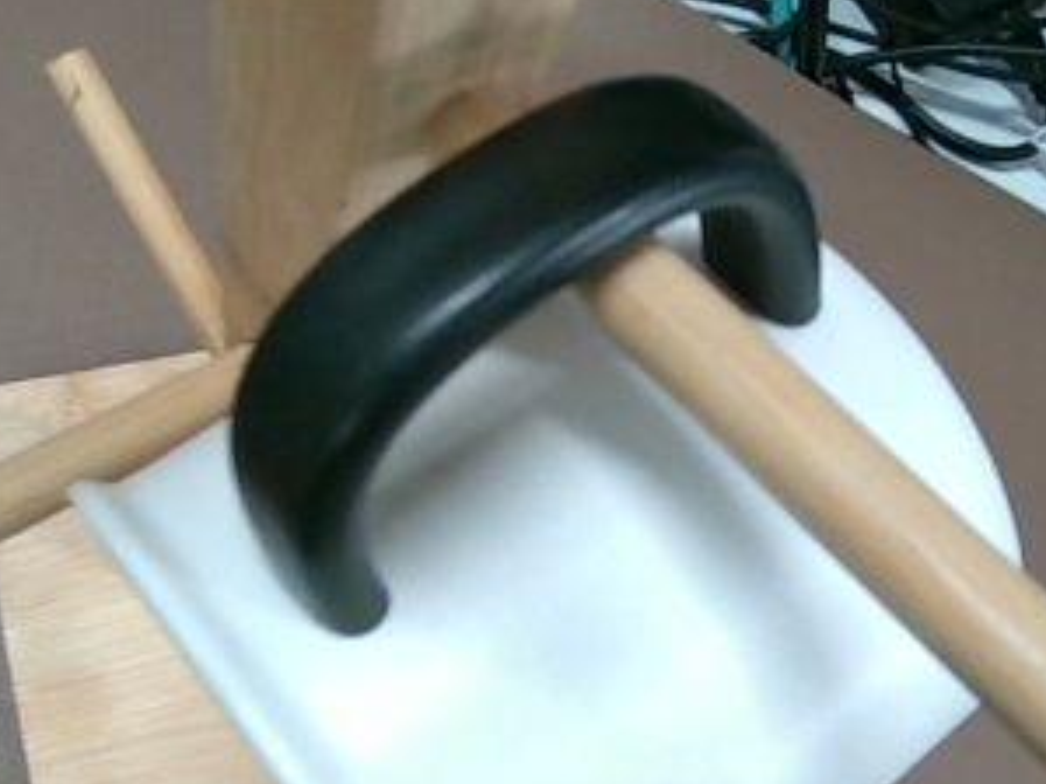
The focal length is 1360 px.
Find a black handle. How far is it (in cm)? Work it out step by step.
Position in the image: (620, 159)
Opposite edges: (249, 507), (769, 140)
Apparent span = sqrt((769 - 249)^2 + (507 - 140)^2) = 636 px
Actual span ≈ 5.6 cm
Distance = focal length * actual span / apparent span = 1360 * 5.6 / 636 = 12.0 cm
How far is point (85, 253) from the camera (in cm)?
43.0
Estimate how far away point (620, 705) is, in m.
0.14
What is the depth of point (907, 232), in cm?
51.2
